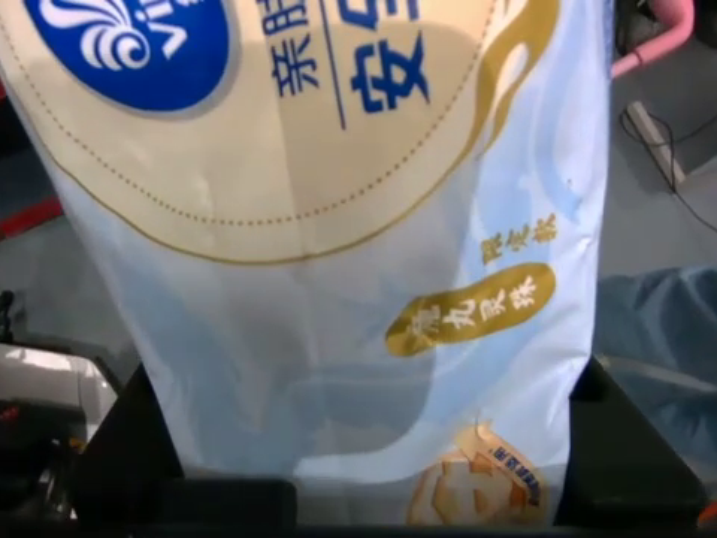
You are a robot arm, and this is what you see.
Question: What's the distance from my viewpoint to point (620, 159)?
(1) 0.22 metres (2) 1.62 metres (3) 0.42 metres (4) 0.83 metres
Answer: (2) 1.62 metres

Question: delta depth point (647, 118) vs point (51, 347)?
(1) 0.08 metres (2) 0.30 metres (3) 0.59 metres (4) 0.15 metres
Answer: (3) 0.59 metres

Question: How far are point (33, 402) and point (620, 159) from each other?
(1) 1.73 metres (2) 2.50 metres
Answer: (1) 1.73 metres

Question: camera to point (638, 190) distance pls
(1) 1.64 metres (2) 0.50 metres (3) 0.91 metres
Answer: (1) 1.64 metres

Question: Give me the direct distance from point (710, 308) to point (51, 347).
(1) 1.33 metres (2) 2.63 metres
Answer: (1) 1.33 metres

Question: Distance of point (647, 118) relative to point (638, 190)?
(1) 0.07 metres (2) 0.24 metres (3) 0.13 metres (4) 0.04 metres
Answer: (2) 0.24 metres

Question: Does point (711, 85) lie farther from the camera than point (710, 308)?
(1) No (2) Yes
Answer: (2) Yes

